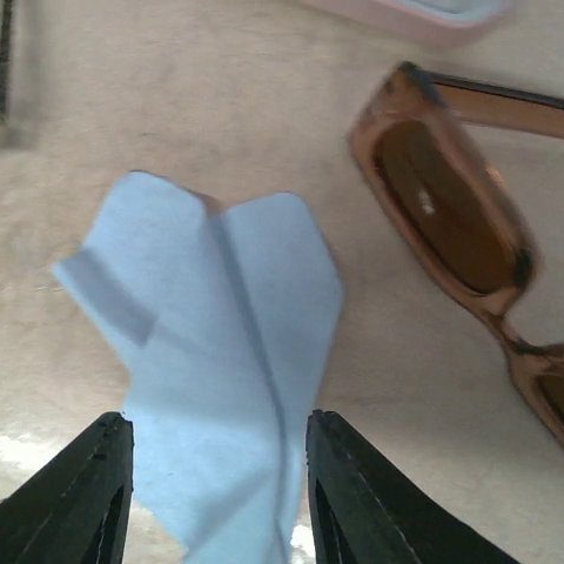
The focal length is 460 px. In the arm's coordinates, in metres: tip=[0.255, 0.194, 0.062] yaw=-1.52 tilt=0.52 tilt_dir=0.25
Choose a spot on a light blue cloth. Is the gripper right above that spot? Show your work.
Light blue cloth: pixel (219, 308)
Where the gripper would land: (240, 392)
Offset right in the picture ~ -0.007 m
Offset up in the picture ~ 0.026 m
Picture right, in the arm's axes = (cos(yaw), sin(yaw)) = (cos(-1.52), sin(-1.52)) = (0.051, -0.999)
Picture up, in the arm's axes = (-sin(yaw), cos(yaw)) = (0.999, 0.051)
Move = offset right * picture right + offset up * picture up = -0.007 * (0.051, -0.999) + 0.026 * (0.999, 0.051) = (0.026, 0.008) m
Goal = tip + move = (0.255, 0.194) + (0.026, 0.008) = (0.281, 0.202) m
Distance to move = sqrt(0.026**2 + 0.008**2) = 0.027 m
Lined up (within 0.02 m)? 0.027 >= 0.02, so no
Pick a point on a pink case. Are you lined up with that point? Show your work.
Pink case: pixel (427, 24)
Where the gripper would land: (240, 392)
Offset right in the picture ~ 0.056 m
Offset up in the picture ~ 0.109 m
Picture right, in the arm's axes = (cos(yaw), sin(yaw)) = (cos(-1.52), sin(-1.52)) = (0.051, -0.999)
Picture up, in the arm's axes = (-sin(yaw), cos(yaw)) = (0.999, 0.051)
Move = offset right * picture right + offset up * picture up = 0.056 * (0.051, -0.999) + 0.109 * (0.999, 0.051) = (0.112, -0.050) m
Goal = tip + move = (0.255, 0.194) + (0.112, -0.050) = (0.367, 0.144) m
Distance to move = sqrt(0.112**2 + (-0.050)**2) = 0.123 m
Lined up (within 0.02 m)? 0.123 >= 0.02, so no
